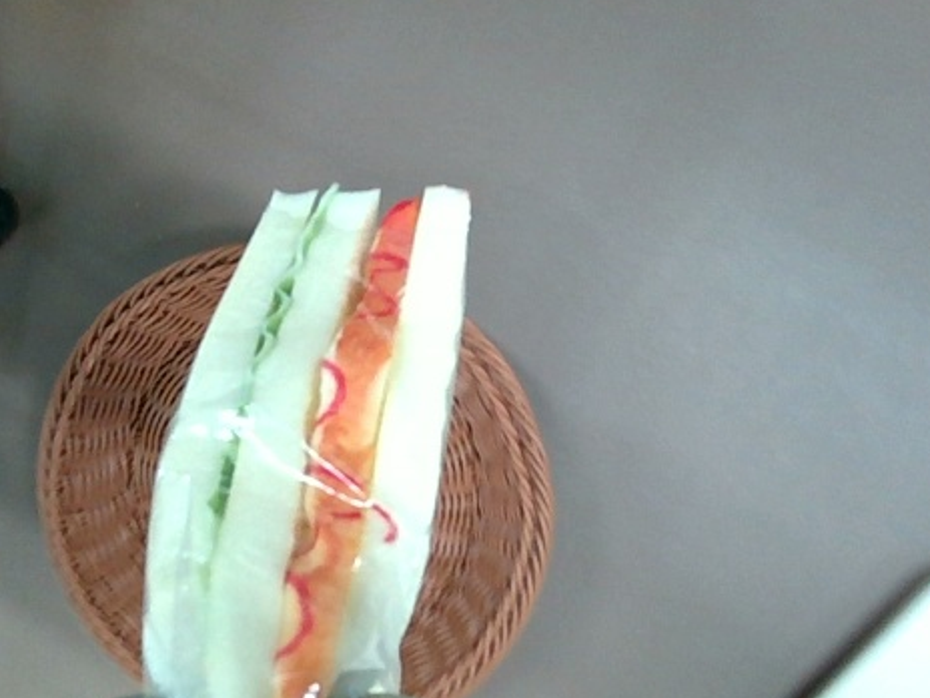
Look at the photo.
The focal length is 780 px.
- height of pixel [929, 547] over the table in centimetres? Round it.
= 0
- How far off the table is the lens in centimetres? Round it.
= 45
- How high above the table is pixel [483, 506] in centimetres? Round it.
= 2
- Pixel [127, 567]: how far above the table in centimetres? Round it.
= 2
